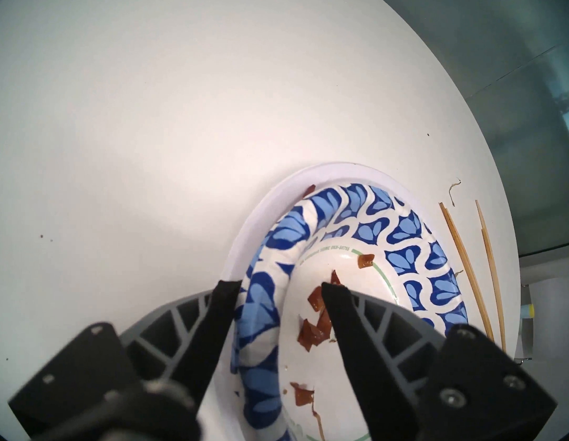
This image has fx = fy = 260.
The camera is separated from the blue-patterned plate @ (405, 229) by 0.178 m.
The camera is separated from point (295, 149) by 0.223 m.
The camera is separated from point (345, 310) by 0.093 m.
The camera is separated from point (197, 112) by 0.186 m.
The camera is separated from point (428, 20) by 0.594 m.
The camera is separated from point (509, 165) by 0.902 m.
